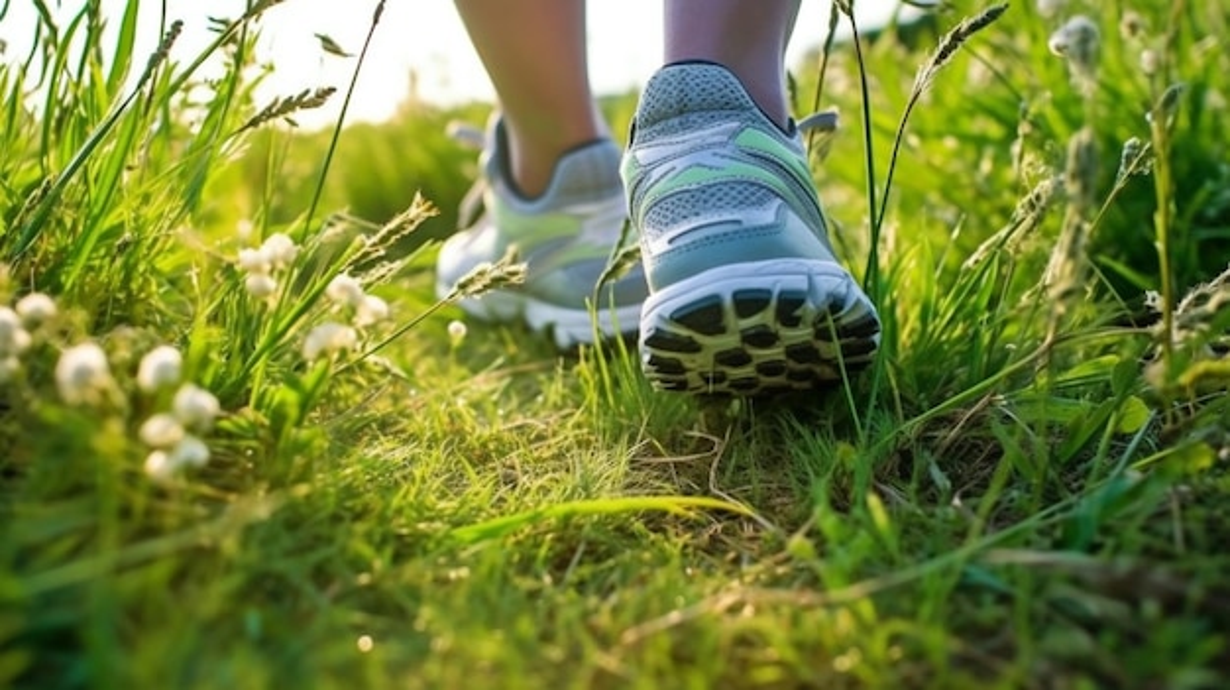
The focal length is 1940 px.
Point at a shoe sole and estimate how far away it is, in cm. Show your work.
Pixel: (759, 329)
Edges: (641, 341), (877, 317)
Size in the image = √((877 − 641)² + (341 − 317)²) = 237 px
Physical size ≈ 8.8 cm
Distance from the camera = focal length × physical size ÷ size in the image = 1940 × 8.8 ÷ 237 = 72.0 cm
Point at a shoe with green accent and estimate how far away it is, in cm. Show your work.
Pixel: (733, 248)
Edges: (670, 67), (788, 390)
Size in the image = √((788 − 670)² + (390 − 67)²) = 344 px
Physical size ≈ 13.1 cm
Distance from the camera = focal length × physical size ÷ size in the image = 1940 × 13.1 ÷ 344 = 73.9 cm
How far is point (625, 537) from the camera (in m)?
0.69
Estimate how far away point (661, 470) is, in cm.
76.9
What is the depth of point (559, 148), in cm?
100.3
